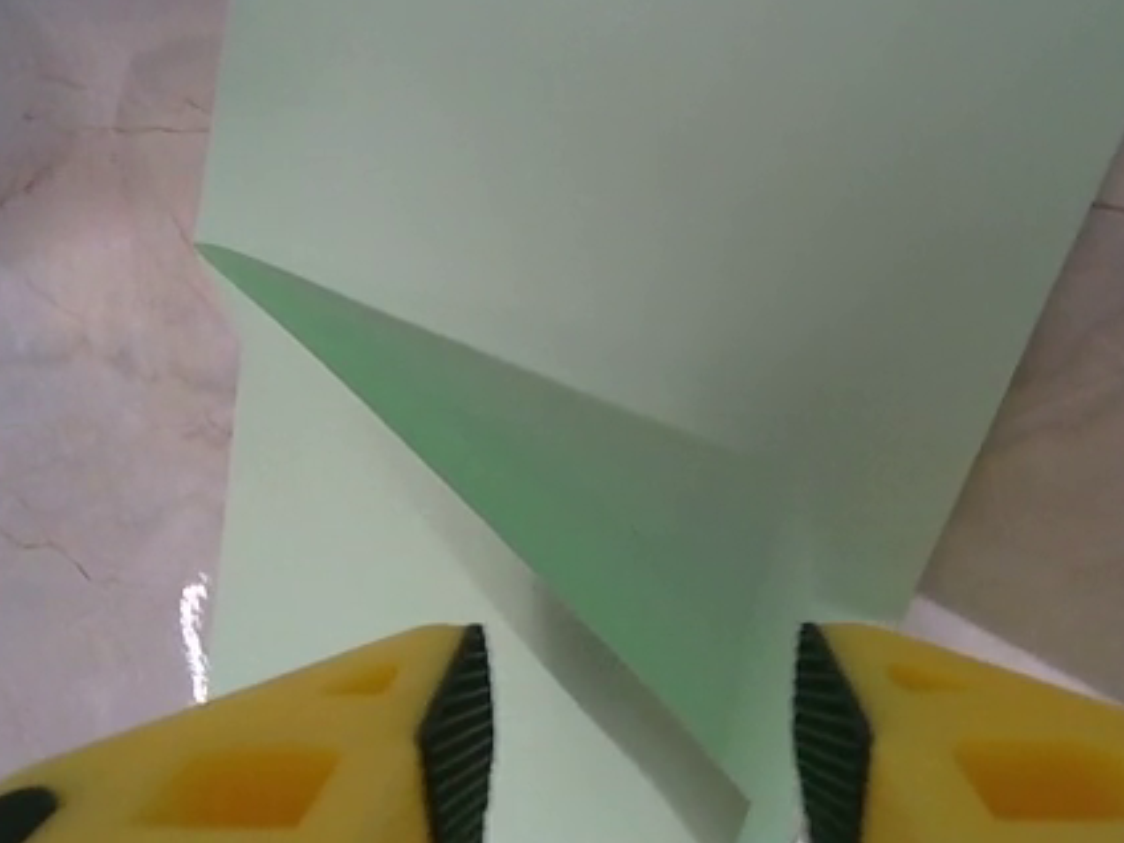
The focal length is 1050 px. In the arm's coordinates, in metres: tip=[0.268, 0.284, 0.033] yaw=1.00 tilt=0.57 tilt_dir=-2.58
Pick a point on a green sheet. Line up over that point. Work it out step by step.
Green sheet: pixel (706, 3)
Where the gripper would land: (748, 567)
Error right in the picture ≈ -0.005 m
Error up in the picture ≈ 0.059 m
Picture right, in the arm's axes = (cos(yaw), sin(yaw)) = (cos(1.00), sin(1.00)) = (0.540, 0.841)
Picture up, in the arm's axes = (-sin(yaw), cos(yaw)) = (-0.841, 0.540)
Move = error right * picture right + error up * picture up = -0.005 * (0.540, 0.841) + 0.059 * (-0.841, 0.540) = (-0.052, 0.028) m
Goal = tip + move = (0.268, 0.284) + (-0.052, 0.028) = (0.216, 0.312) m
Length of the move = sqrt((-0.052)^2 + 0.028^2) = 0.059 m
Lined up before the move (within 0.02 m)? 0.059 >= 0.02, so no
